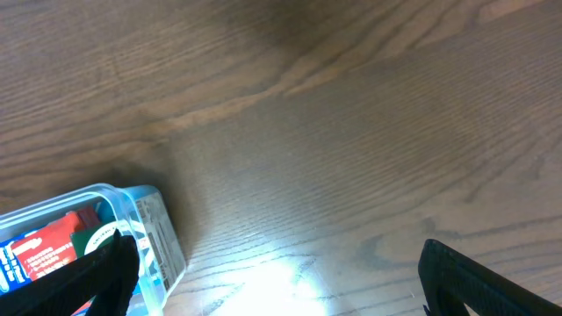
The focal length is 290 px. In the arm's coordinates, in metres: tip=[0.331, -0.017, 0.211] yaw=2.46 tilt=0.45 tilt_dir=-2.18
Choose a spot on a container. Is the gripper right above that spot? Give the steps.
Container: pixel (132, 205)
Spot straight below the gripper: (286, 191)
Error right in the picture ≈ -0.137 m
Error up in the picture ≈ -0.008 m
Picture right, in the arm's axes = (cos(yaw), sin(yaw)) = (cos(2.46), sin(2.46)) = (-0.777, 0.630)
Picture up, in the arm's axes = (-sin(yaw), cos(yaw)) = (-0.630, -0.777)
Move = error right × picture right + error up × picture up = -0.137 × (-0.777, 0.630) + (-0.008) × (-0.630, -0.777) = (0.111, -0.080) m
New position = tip + move = (0.331, -0.017) + (0.111, -0.080) = (0.442, -0.097) m
Length of the move = √(0.111² + (-0.080)²) = 0.137 m
Lined up (within 0.02 m)? 0.137 ≥ 0.02, so no
